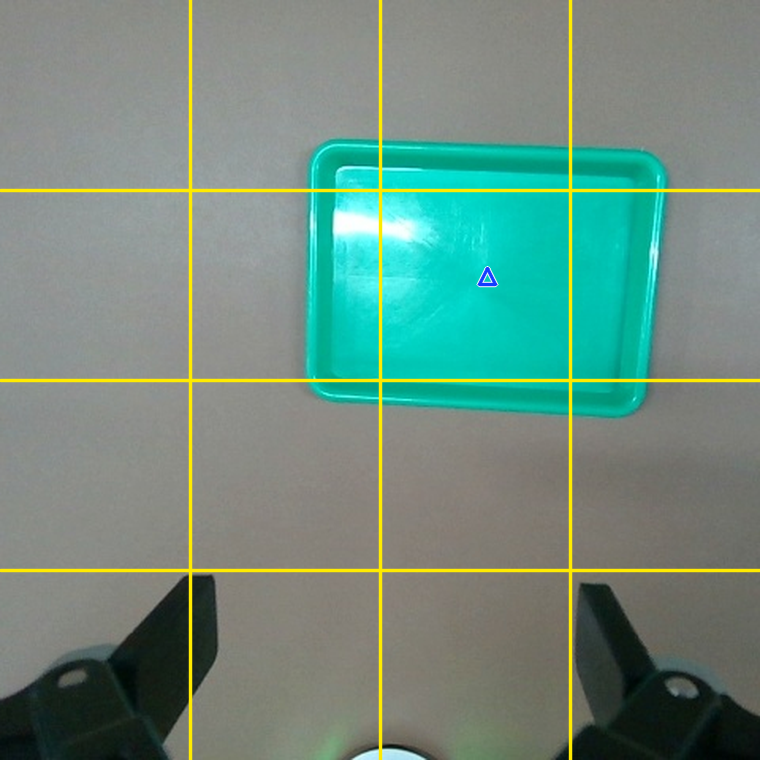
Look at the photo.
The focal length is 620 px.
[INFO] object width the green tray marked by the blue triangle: 13 inches.
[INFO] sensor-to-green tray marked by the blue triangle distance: 24 inches.
